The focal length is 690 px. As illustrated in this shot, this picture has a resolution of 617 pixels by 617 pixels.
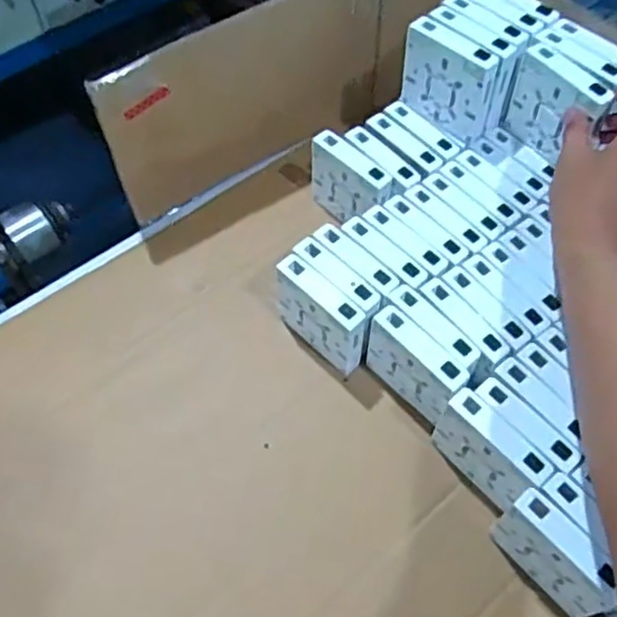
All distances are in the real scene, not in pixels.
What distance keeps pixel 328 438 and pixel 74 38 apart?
1.031m

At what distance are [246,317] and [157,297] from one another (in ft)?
0.282

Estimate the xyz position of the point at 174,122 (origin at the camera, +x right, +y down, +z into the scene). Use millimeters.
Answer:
(-122, -169, 623)

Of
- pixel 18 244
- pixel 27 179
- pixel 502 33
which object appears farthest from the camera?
pixel 27 179

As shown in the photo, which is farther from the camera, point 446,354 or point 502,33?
point 502,33

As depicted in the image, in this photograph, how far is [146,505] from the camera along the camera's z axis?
584mm

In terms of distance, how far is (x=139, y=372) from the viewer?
627 mm

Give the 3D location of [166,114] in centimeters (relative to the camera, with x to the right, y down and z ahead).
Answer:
(-12.6, -17.3, 61.0)

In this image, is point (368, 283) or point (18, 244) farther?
point (18, 244)

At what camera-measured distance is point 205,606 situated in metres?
0.551

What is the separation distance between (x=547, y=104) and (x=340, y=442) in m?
0.343

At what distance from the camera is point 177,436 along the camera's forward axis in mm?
608

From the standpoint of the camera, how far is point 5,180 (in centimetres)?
139.9

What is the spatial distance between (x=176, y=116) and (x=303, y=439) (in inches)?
12.18

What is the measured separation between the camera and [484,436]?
1.614ft

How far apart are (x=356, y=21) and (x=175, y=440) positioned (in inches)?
17.06

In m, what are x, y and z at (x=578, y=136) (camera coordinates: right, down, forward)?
(0.215, -0.137, 0.535)

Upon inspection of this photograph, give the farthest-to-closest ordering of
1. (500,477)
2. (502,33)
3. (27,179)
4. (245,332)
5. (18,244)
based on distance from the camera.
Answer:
(27,179)
(18,244)
(245,332)
(502,33)
(500,477)

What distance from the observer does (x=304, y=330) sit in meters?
0.613

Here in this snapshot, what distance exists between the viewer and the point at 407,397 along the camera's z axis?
0.579 m

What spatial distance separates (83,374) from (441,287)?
0.325 m

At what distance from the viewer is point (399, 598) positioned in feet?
1.704
